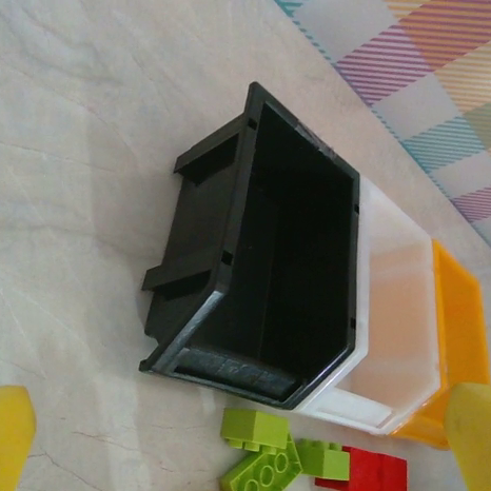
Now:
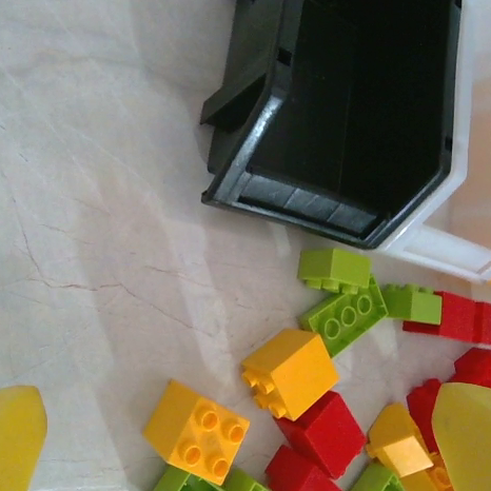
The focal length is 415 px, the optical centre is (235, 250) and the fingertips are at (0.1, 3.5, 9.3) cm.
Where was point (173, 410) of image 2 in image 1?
out of view
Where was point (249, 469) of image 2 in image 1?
out of view
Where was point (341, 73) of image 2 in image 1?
[265, 245]
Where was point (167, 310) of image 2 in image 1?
[90, 479]
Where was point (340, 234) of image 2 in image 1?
[263, 397]
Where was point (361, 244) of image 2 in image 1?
[280, 406]
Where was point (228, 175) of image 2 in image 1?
[168, 349]
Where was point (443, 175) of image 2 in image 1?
[349, 351]
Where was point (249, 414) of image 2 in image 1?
out of view
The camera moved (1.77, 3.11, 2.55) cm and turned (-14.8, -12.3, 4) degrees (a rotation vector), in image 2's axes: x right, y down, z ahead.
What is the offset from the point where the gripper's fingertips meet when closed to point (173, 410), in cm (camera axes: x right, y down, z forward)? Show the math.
In image 1: out of view, so can't triangulate
Depth by eye ≈ 20.4 cm
Right of the camera = (x - centre x) · depth / focal length = (173 - 235) · 20.4 / 415 = -3.0 cm
Down from the camera = (y - centre y) · depth / focal length = (410 - 250) · 20.4 / 415 = 7.9 cm
Offset = (right, down, depth) - fingertips = (-3.0, 7.9, 20.4) - (0.1, 3.5, 9.3) = (-3.1, 4.4, 11.1) cm
Would the fingertips close on that exact spot? no
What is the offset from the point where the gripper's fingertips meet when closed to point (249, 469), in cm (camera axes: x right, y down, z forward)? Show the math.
In image 1: out of view, so can't triangulate
Depth by eye ≈ 24.2 cm
Right of the camera = (x - centre x) · depth / focal length = (249 - 235) · 24.2 / 415 = 0.8 cm
Down from the camera = (y - centre y) · depth / focal length = (469 - 250) · 24.2 / 415 = 12.8 cm
Offset = (right, down, depth) - fingertips = (0.8, 12.8, 24.2) - (0.1, 3.5, 9.3) = (0.7, 9.3, 14.9) cm
Would the fingertips close on that exact spot? no
